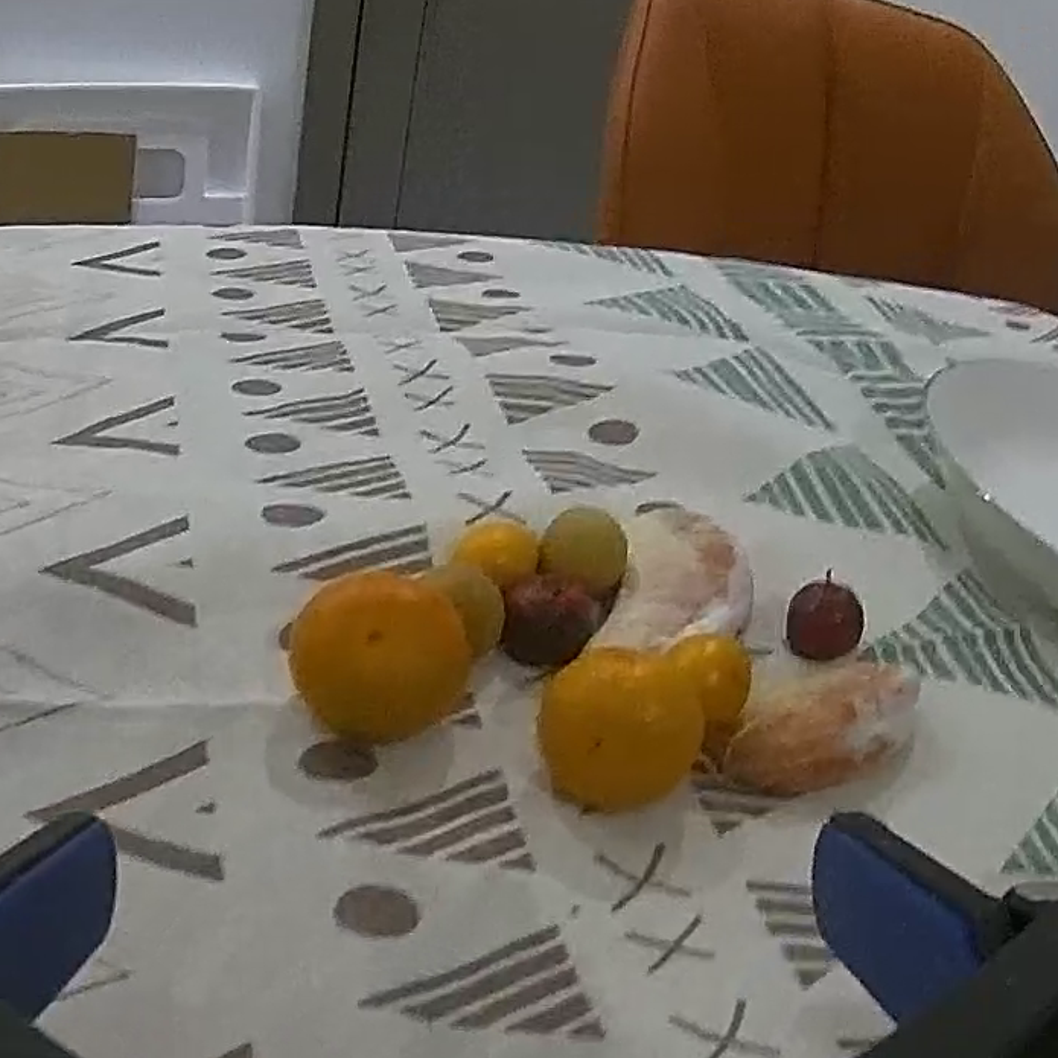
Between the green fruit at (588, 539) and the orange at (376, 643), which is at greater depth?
the green fruit
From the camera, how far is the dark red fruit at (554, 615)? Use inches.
12.1 in
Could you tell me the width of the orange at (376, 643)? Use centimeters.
4.3 cm
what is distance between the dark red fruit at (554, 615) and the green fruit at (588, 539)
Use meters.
0.035 m
